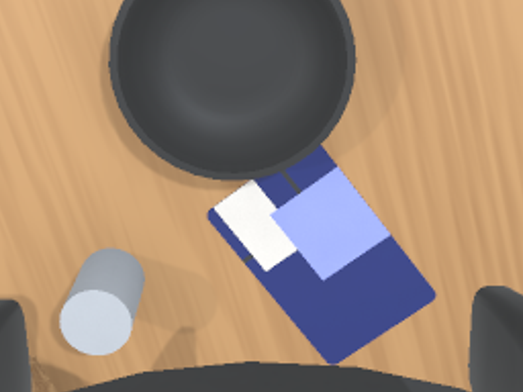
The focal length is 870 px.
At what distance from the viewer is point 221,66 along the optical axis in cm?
32.3

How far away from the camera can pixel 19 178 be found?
342 millimetres

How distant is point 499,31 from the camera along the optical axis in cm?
32.4

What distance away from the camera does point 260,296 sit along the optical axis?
360 millimetres

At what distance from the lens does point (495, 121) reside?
33.5cm

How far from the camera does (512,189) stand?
34.5 cm

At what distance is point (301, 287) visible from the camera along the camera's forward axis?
358mm
